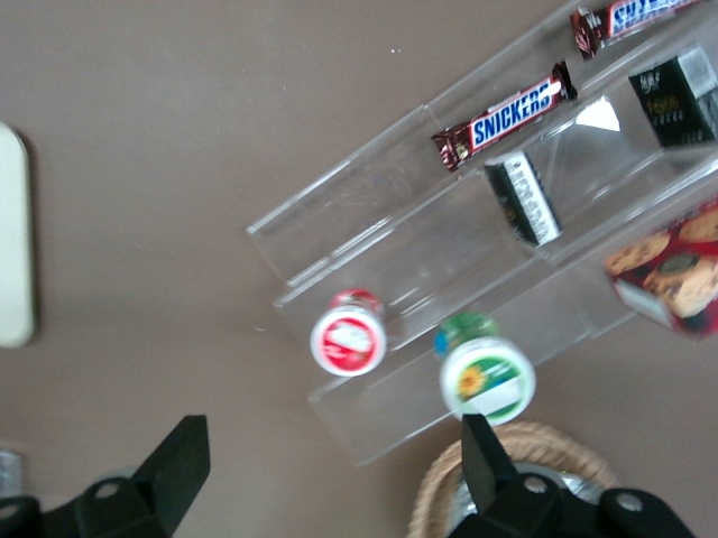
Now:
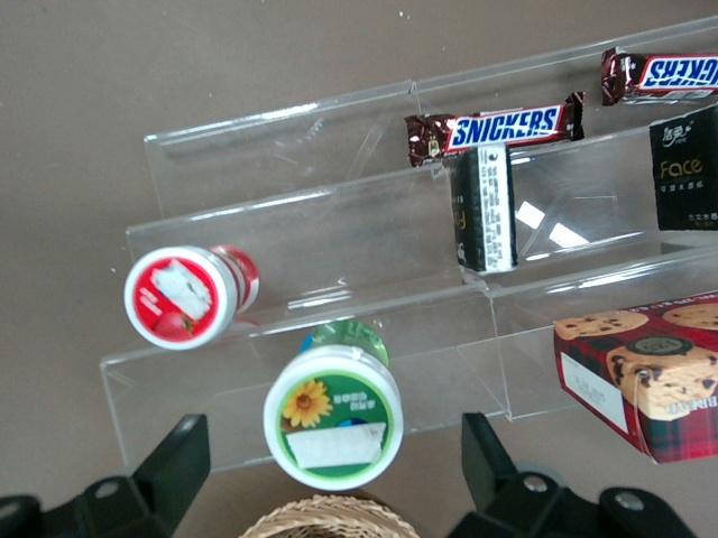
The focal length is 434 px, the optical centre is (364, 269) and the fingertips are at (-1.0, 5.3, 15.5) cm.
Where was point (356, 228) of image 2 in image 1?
[431, 240]
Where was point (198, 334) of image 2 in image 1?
[370, 360]
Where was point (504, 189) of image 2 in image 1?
[533, 183]
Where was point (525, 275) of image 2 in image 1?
[571, 231]
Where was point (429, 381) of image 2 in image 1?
[530, 331]
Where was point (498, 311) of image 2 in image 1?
[560, 267]
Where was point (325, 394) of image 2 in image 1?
[477, 373]
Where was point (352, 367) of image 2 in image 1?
[486, 352]
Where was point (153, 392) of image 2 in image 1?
[352, 405]
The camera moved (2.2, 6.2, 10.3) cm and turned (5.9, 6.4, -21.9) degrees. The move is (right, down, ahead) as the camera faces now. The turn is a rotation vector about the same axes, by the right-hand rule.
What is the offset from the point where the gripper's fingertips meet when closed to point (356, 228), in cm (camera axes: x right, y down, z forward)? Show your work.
Match in image 1: (431, 240)
Lens distortion: small
Without the rotation = (431, 240) rotated by (-5.9, -6.4, 21.9) degrees = (381, 301)
Shift in y = 301 − 228 = 73 px
Pixels from centre = 301 − 269 = 32 px
Depth = (focal length × move down − pixels from centre × move ahead) / shift = (434 × 6.2 − 32 × 10.3) / 73 = (2690.8 − 329.6) / 73 = 2361.2 / 73 = 32.3 cm
Right of the camera = (x − centre x) × depth / focal length = (356 − 364) × 32.3 / 434 = -0.6 cm
Down from the camera = (y − centre y) × depth / focal length = (228 − 269) × 32.3 / 434 = -3.1 cm
From the fingertips = (right, down, depth) − fingertips = (-0.6, -3.1, 32.3) − (-1.0, 5.3, 15.5) = (0.4, -8.4, 16.8) cm
Would closing now pinch that exact spot? no
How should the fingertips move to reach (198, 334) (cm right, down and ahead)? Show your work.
Match in image 1: (370, 360)
Lens distortion: small
Without the rotation = (370, 360) rotated by (-5.9, -6.4, 21.9) degrees = (278, 394)
Shift in x = 278 − 198 = 80 px
Pixels from centre = 278 − 364 = -86 px
Depth = (focal length × move right − pixels from centre × move ahead) / shift = (434 × 2.2 − (-86) × 10.3) / 80 = (954.8 − (-885.8)) / 80 = 1840.6 / 80 = 23.0 cm
Right of the camera = (x − centre x) × depth / focal length = (198 − 364) × 23.0 / 434 = -8.8 cm
Down from the camera = (y − centre y) × depth / focal length = (334 − 269) × 23.0 / 434 = 3.4 cm
From the fingertips = (right, down, depth) − fingertips = (-8.8, 3.4, 23.0) − (-1.0, 5.3, 15.5) = (-7.8, -1.9, 7.5) cm
Would closing now pinch that exact spot? no
